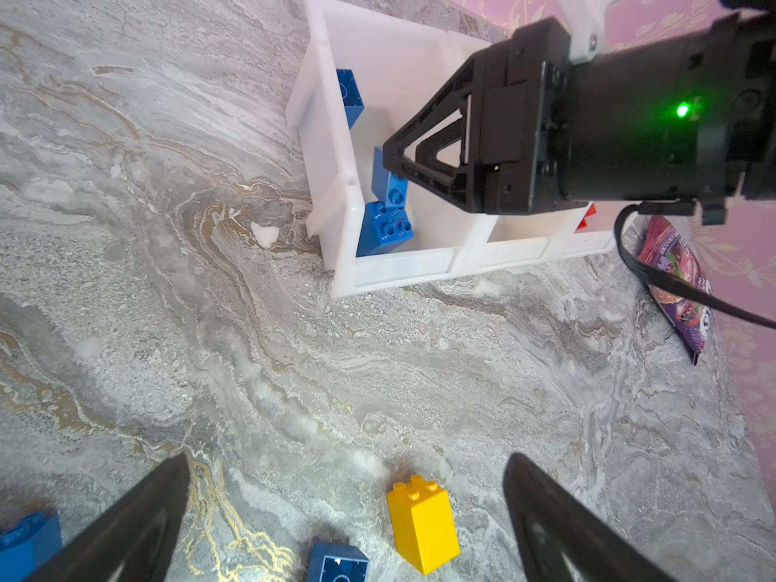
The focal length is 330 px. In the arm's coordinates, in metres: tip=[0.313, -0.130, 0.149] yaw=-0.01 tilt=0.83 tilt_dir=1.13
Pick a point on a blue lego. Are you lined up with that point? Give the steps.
Blue lego: at (5, 556)
Spot straight below the gripper: (254, 421)
Gap right in the image ≈ -0.105 m
Gap up in the image ≈ -0.042 m
Image right, in the arm's axes = (cos(yaw), sin(yaw)) = (cos(-0.01), sin(-0.01)) = (1.000, -0.010)
Image up, in the arm's axes = (-sin(yaw), cos(yaw)) = (0.010, 1.000)
Move = gap right × image right + gap up × image up = -0.105 × (1.000, -0.010) + (-0.042) × (0.010, 1.000) = (-0.105, -0.041) m
Goal = tip + move = (0.313, -0.130) + (-0.105, -0.041) = (0.208, -0.171) m
Distance to move = √((-0.105)² + (-0.041)²) = 0.113 m
Lined up (within 0.02 m)? 0.113 ≥ 0.02, so no
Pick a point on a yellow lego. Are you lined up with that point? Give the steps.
Yellow lego: at (419, 502)
Spot straight below the gripper: (254, 421)
Gap right in the image ≈ 0.108 m
Gap up in the image ≈ -0.050 m
Image right, in the arm's axes = (cos(yaw), sin(yaw)) = (cos(-0.01), sin(-0.01)) = (1.000, -0.010)
Image up, in the arm's axes = (-sin(yaw), cos(yaw)) = (0.010, 1.000)
Move = gap right × image right + gap up × image up = 0.108 × (1.000, -0.010) + (-0.050) × (0.010, 1.000) = (0.107, -0.051) m
Goal = tip + move = (0.313, -0.130) + (0.107, -0.051) = (0.420, -0.181) m
Distance to move = √(0.107² + (-0.051)²) = 0.119 m
Lined up (within 0.02 m)? 0.119 ≥ 0.02, so no
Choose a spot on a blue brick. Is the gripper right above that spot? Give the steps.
Blue brick: at (354, 105)
Spot straight below the gripper: (254, 421)
Gap right in the image ≈ 0.053 m
Gap up in the image ≈ 0.217 m
Image right, in the arm's axes = (cos(yaw), sin(yaw)) = (cos(-0.01), sin(-0.01)) = (1.000, -0.010)
Image up, in the arm's axes = (-sin(yaw), cos(yaw)) = (0.010, 1.000)
Move = gap right × image right + gap up × image up = 0.053 × (1.000, -0.010) + 0.217 × (0.010, 1.000) = (0.055, 0.216) m
Goal = tip + move = (0.313, -0.130) + (0.055, 0.216) = (0.368, 0.086) m
Distance to move = √(0.055² + 0.216²) = 0.223 m
Lined up (within 0.02 m)? 0.223 ≥ 0.02, so no
